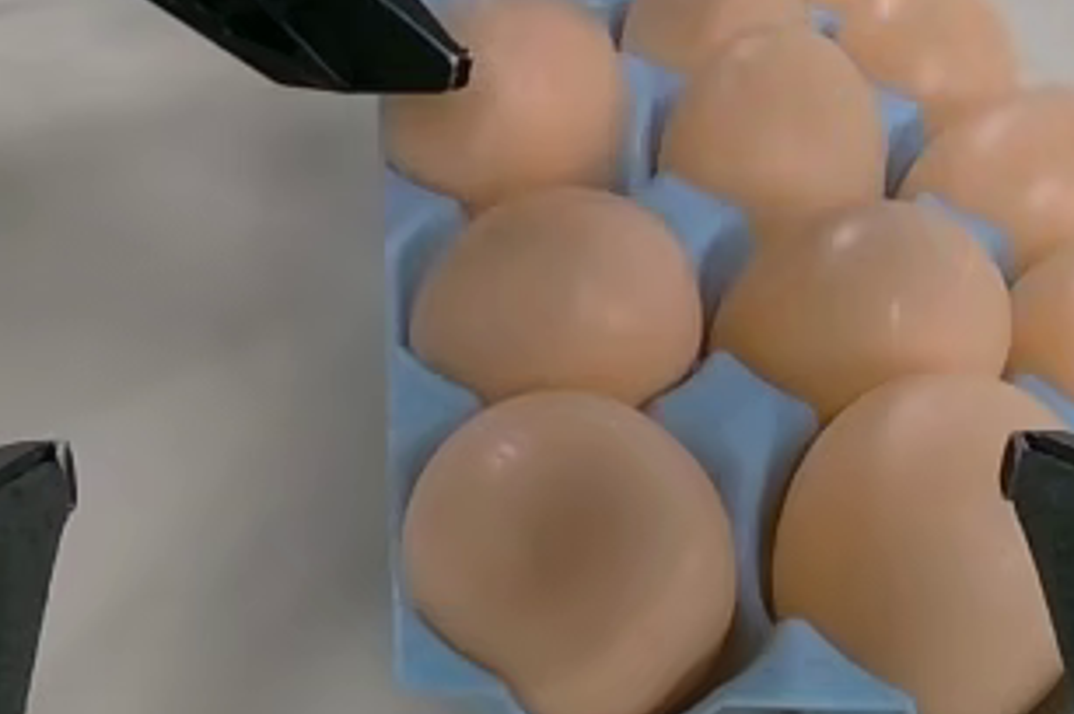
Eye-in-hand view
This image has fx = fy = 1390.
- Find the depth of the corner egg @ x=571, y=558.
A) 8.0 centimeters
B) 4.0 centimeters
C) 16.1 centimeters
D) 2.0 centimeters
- C) 16.1 centimeters
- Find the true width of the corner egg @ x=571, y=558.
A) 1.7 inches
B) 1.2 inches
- A) 1.7 inches
